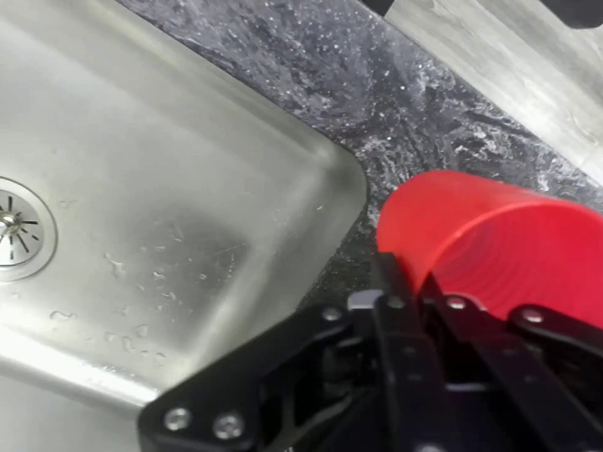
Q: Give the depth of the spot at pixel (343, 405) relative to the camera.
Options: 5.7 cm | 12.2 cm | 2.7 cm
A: 12.2 cm
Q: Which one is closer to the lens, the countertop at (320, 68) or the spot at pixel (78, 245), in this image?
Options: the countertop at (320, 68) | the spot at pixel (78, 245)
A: the countertop at (320, 68)
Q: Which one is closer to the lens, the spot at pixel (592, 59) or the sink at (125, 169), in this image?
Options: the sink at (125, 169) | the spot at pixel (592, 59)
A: the sink at (125, 169)
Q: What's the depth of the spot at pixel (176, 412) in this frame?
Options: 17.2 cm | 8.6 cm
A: 8.6 cm
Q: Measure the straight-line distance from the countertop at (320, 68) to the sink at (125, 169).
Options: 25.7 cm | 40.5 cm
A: 25.7 cm
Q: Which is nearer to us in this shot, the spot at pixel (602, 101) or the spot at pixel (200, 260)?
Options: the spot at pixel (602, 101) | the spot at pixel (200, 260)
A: the spot at pixel (200, 260)
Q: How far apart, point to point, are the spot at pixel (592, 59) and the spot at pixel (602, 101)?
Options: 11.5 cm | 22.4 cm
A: 11.5 cm
